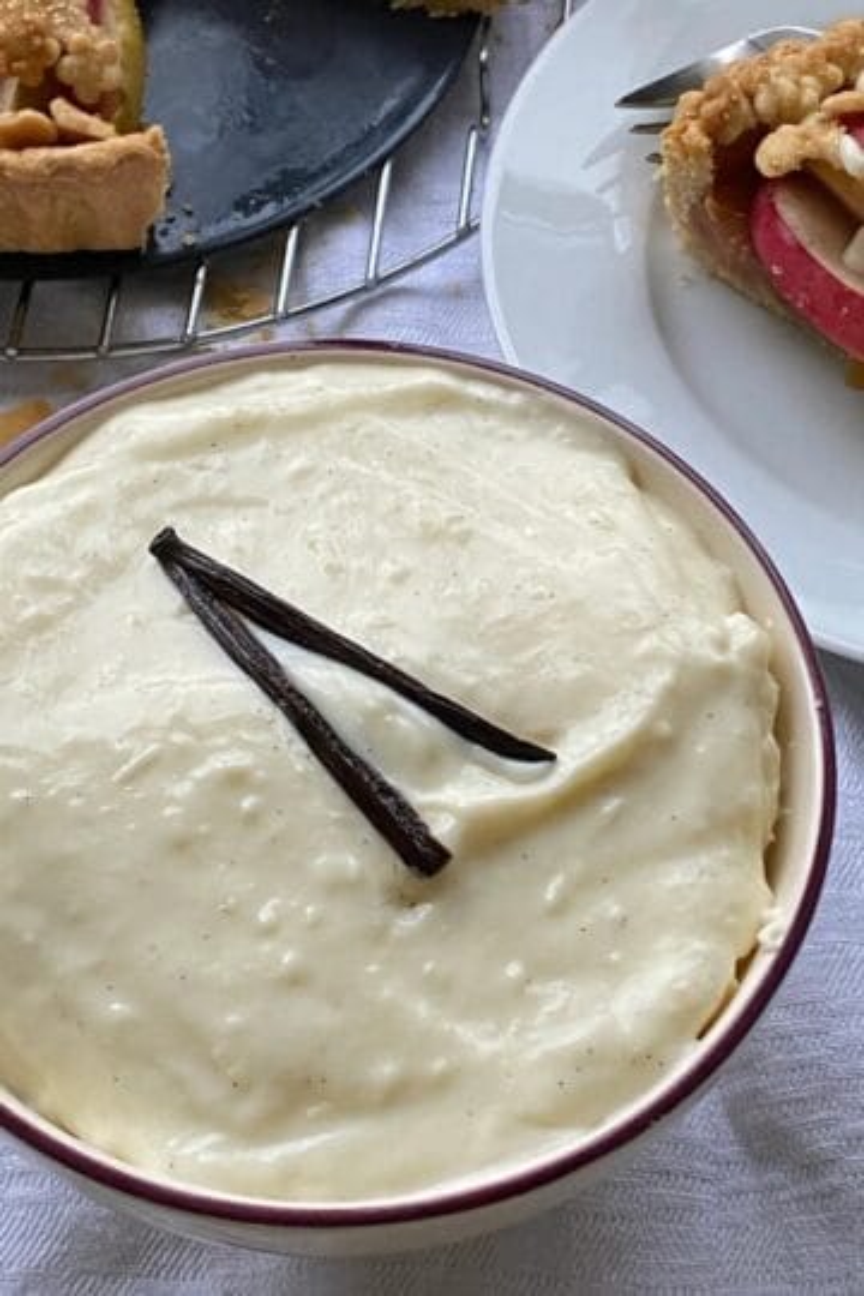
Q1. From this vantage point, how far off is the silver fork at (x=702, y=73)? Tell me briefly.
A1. Looking through the camera, the silver fork at (x=702, y=73) is about 26.8 in away.

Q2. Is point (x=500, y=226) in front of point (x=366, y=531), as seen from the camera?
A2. no

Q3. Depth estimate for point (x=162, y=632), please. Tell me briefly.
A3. Point (x=162, y=632) has a depth from the camera of 18.5 in.

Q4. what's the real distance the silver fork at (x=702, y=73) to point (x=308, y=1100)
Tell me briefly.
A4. The distance from the silver fork at (x=702, y=73) to point (x=308, y=1100) is 13.6 in.

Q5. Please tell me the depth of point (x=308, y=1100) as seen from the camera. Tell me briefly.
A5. The depth of point (x=308, y=1100) is 17.3 in.

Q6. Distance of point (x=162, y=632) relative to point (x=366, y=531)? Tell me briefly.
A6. The direct distance between point (x=366, y=531) and point (x=162, y=632) works out to 1.7 in.

